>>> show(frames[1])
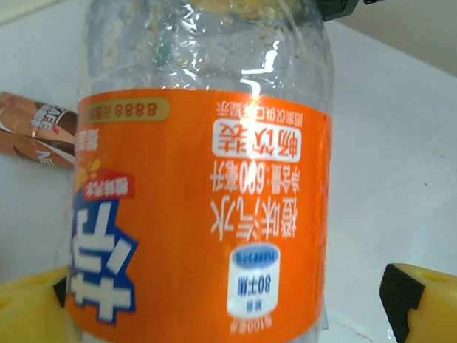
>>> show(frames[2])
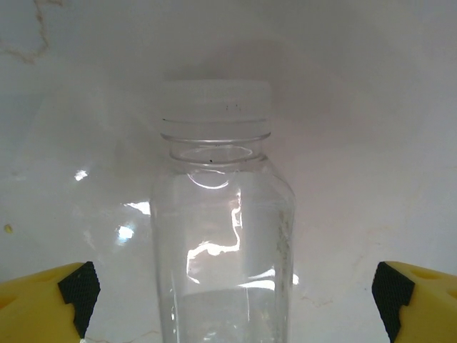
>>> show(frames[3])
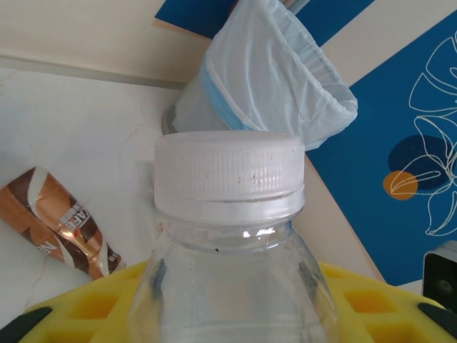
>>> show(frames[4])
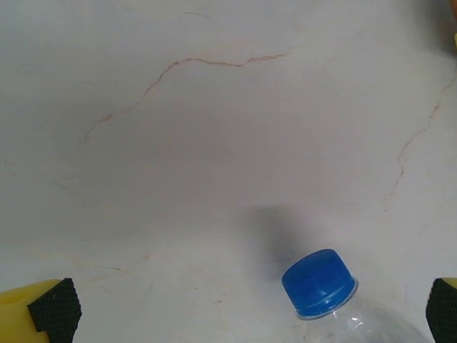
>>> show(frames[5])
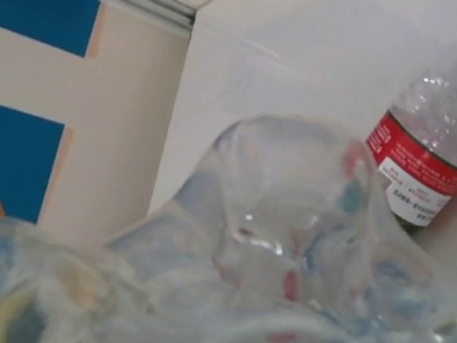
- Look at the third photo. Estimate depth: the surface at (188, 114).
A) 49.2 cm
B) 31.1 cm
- A
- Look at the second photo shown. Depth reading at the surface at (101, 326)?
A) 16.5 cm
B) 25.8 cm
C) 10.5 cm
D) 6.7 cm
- A
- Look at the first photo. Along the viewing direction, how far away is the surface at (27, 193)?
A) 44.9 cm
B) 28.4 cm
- B
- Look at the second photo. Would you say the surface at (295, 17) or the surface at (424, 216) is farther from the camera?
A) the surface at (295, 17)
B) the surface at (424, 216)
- B
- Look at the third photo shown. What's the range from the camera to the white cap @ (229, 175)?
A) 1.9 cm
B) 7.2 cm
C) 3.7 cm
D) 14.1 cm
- B
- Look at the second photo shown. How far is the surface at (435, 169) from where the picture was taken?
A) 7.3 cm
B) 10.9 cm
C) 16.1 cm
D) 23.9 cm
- C
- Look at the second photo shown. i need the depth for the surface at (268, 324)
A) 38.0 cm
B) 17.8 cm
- B
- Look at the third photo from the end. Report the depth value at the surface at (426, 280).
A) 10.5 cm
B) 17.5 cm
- B
